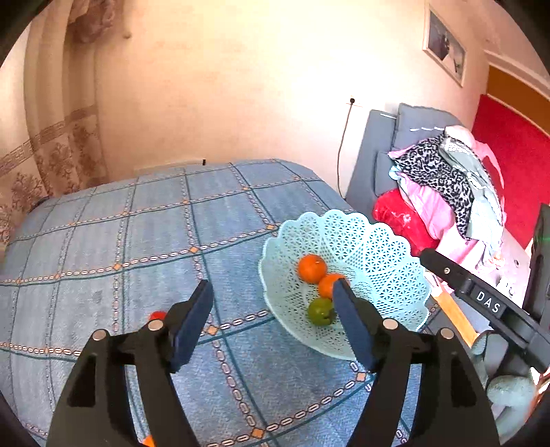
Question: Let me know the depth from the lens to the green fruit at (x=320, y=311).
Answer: 21.0 centimetres

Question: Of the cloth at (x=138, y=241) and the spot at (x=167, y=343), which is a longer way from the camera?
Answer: the cloth at (x=138, y=241)

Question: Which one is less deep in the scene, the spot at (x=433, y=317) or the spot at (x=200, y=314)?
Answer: the spot at (x=200, y=314)

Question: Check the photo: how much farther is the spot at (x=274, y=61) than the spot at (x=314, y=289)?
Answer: 60.0 centimetres

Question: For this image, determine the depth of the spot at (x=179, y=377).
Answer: 16.2 centimetres

